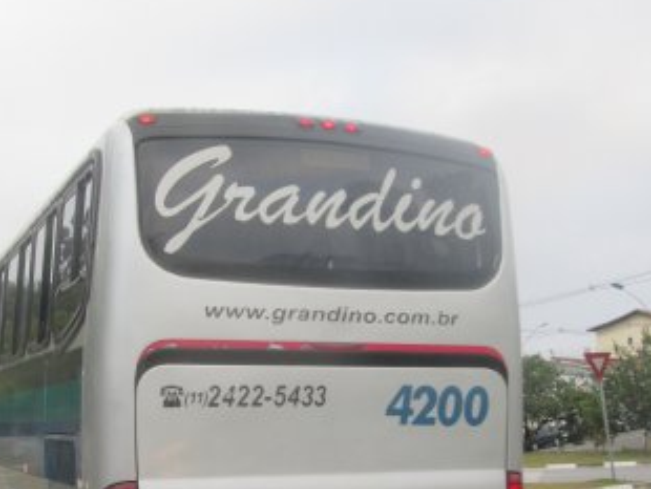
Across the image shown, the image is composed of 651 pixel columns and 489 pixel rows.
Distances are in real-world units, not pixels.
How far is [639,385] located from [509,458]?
39.0 m

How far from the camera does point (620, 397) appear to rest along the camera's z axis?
43.9 m

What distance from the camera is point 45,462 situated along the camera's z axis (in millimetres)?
6889

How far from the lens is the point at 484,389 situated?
6235 mm

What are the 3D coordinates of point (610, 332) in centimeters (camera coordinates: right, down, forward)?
(2059, 642, 7812)

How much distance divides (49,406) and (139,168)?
1895 millimetres

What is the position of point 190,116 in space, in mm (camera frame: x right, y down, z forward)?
(-749, -702, 6005)

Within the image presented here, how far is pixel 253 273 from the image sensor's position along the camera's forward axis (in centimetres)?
578

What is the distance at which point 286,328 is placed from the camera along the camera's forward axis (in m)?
5.75

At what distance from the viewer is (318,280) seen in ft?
19.4

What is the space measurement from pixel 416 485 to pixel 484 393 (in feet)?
2.29

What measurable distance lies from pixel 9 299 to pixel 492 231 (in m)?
4.46

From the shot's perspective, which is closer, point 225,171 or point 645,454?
point 225,171

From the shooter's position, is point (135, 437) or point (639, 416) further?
point (639, 416)

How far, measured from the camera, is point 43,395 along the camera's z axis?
7.02 meters

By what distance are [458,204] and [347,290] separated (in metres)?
0.99

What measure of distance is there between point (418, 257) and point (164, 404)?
173cm

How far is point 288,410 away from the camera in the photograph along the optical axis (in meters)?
5.71

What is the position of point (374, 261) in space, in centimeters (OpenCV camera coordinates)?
(28, 10, 608)

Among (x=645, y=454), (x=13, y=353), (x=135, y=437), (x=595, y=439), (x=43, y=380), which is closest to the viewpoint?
(x=135, y=437)

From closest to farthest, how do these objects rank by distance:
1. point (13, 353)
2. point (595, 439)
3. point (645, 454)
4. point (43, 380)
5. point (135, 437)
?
point (135, 437)
point (43, 380)
point (13, 353)
point (645, 454)
point (595, 439)

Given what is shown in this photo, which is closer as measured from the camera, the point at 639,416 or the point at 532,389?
the point at 639,416

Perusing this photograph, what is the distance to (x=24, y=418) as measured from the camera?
774 centimetres
